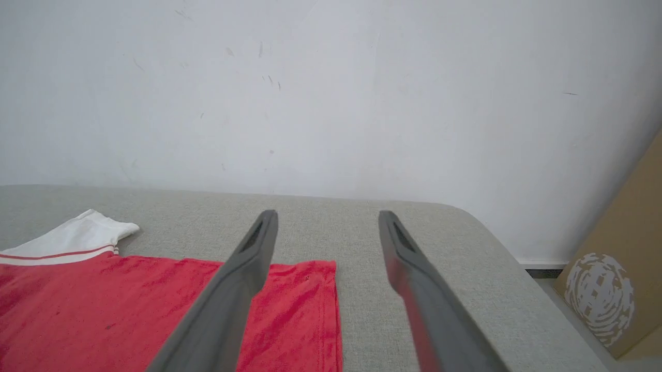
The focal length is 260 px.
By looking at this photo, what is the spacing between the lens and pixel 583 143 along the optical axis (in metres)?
0.593

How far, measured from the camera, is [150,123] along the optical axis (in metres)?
0.585

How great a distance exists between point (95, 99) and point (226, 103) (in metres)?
0.301

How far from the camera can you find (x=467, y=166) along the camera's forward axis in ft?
2.067

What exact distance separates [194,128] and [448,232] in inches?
22.80

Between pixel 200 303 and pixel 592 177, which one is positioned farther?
pixel 592 177

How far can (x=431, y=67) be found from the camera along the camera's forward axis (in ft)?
1.709

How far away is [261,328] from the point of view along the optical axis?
0.831 feet

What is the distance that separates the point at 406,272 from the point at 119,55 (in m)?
0.696

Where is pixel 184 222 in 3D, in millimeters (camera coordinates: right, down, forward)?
(-229, 60, 403)

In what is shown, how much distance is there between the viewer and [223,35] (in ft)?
1.617

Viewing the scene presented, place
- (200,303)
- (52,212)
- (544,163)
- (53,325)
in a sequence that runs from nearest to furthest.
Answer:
(200,303)
(53,325)
(52,212)
(544,163)

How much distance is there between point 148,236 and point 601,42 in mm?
907

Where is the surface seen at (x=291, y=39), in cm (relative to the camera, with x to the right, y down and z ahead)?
(-7.3, -28.5, 49.7)

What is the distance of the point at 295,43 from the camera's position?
499mm

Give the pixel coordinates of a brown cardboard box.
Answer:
(620, 268)

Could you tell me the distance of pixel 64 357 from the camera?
0.706 ft

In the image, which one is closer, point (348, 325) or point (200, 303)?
point (200, 303)
